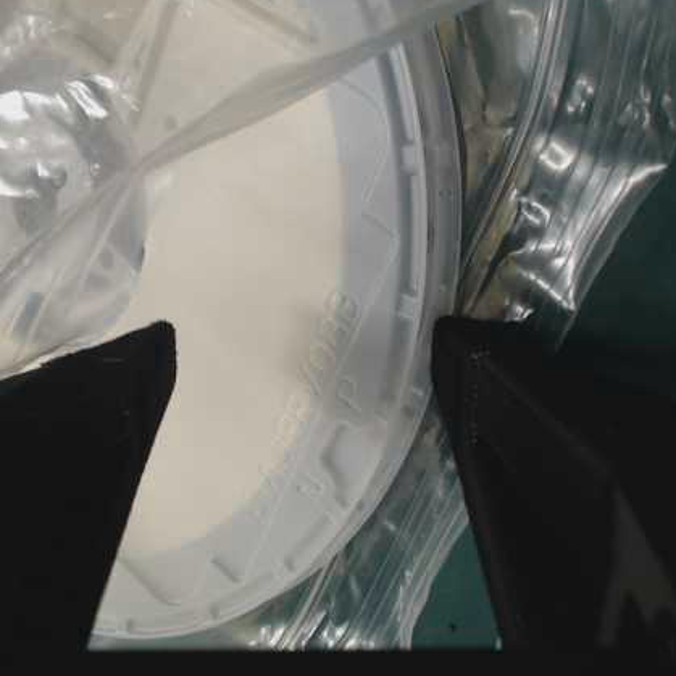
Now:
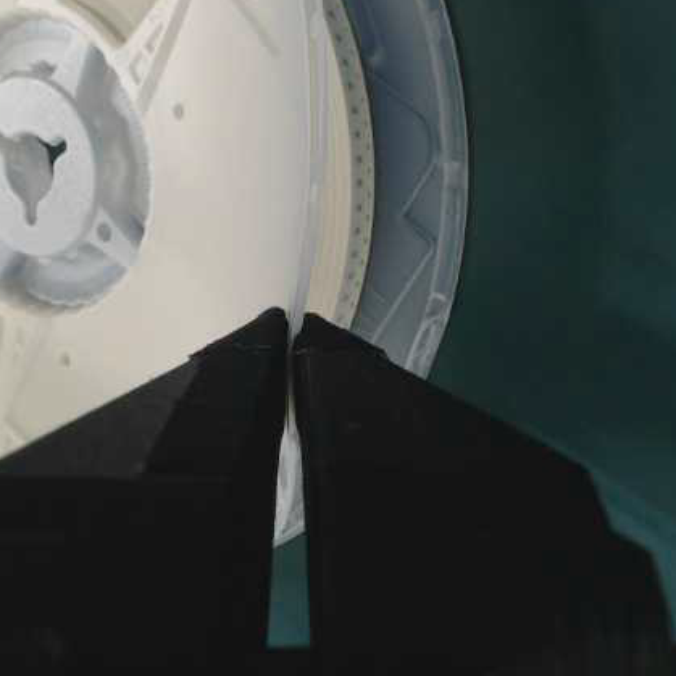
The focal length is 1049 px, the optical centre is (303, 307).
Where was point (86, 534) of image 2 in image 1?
on the gripper
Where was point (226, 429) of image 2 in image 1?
on the gripper
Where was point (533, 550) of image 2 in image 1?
on the gripper
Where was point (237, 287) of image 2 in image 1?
out of view
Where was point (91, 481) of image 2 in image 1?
on the gripper
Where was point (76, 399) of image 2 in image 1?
out of view
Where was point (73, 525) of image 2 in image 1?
on the gripper
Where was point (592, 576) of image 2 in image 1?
on the gripper
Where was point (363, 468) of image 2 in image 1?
on the gripper
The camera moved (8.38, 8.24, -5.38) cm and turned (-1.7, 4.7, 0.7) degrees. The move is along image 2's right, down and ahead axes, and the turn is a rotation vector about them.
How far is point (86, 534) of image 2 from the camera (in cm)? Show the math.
Same point in image 1: it moves with the camera, so can't triangulate
Estimated depth ≈ 8.1 cm
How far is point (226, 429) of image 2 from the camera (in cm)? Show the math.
Same point in image 1: it moves with the camera, so can't triangulate
Estimated depth ≈ 10.3 cm
